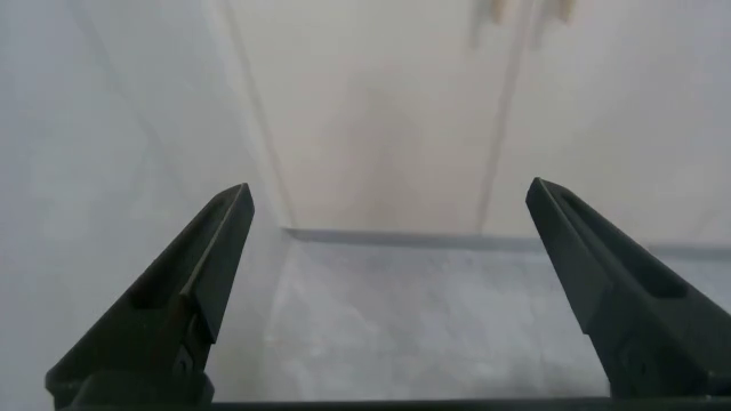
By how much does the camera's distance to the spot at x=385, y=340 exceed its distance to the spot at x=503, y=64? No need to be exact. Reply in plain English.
9in behind.
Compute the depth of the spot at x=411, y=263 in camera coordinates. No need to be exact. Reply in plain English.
The spot at x=411, y=263 sits about 33in away.
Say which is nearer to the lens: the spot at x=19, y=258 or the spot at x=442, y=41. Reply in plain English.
Going with the spot at x=19, y=258.
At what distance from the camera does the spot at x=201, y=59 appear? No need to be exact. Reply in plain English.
21in from the camera.
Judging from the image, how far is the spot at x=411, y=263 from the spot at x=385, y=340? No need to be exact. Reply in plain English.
Somewhere around 8in.
